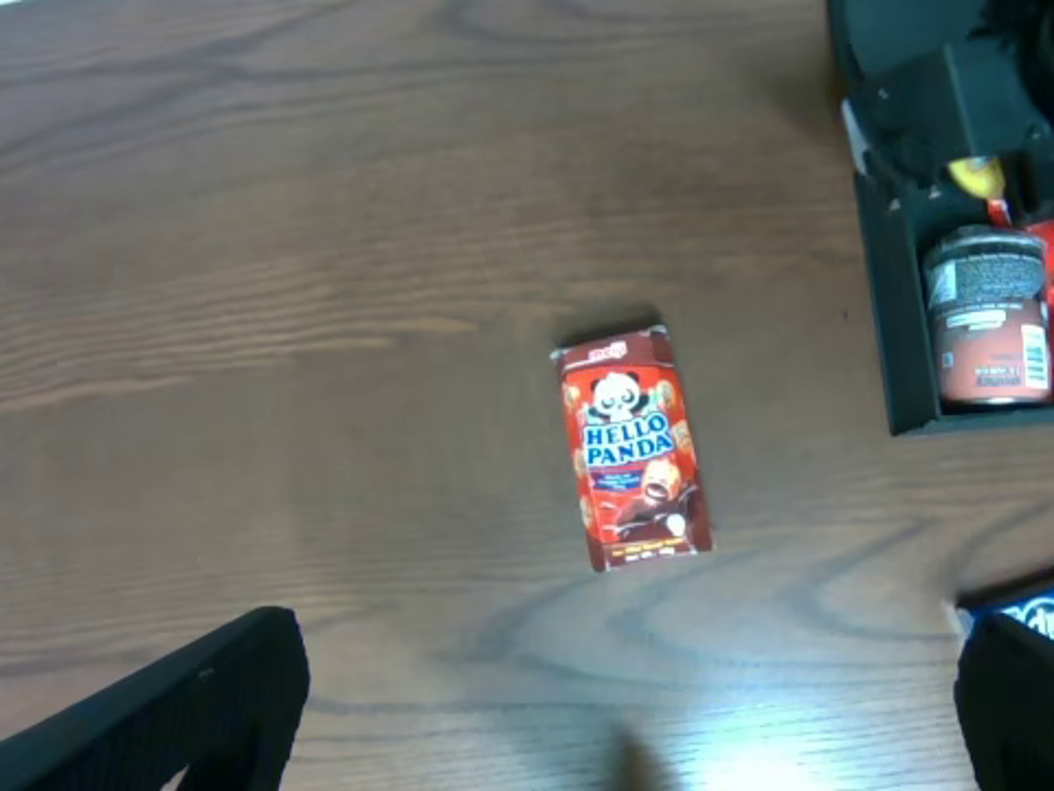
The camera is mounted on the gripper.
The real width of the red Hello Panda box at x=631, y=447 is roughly 0.077m.
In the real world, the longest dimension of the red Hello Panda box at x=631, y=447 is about 0.141m.
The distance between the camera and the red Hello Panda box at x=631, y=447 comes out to 0.445m.
